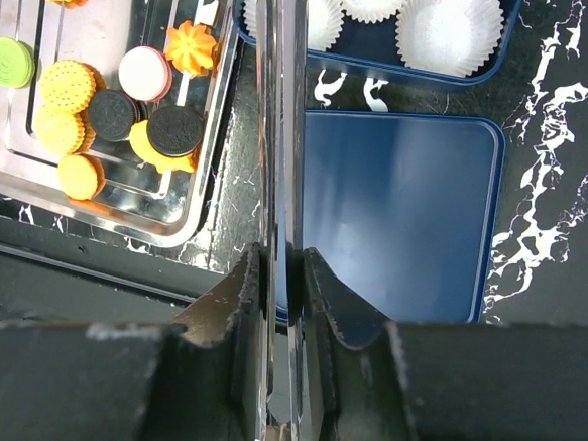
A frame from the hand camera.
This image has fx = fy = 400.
Ignoring sideways offset, the blue lid at x=401, y=188 is ahead of the fingertips along the approach axis by 138mm.
Ignoring sideways offset, the black cookie at x=175, y=127 is ahead of the fingertips along the approach axis by 180mm.
Ignoring sideways offset, the shiny steel tray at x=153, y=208 is ahead of the fingertips along the approach axis by 155mm.
Taken left-right from the claw, the shiny steel tray is located 124mm to the left.
The lateral move that lines the hand up with the black cookie at x=175, y=127 is 92mm to the left.
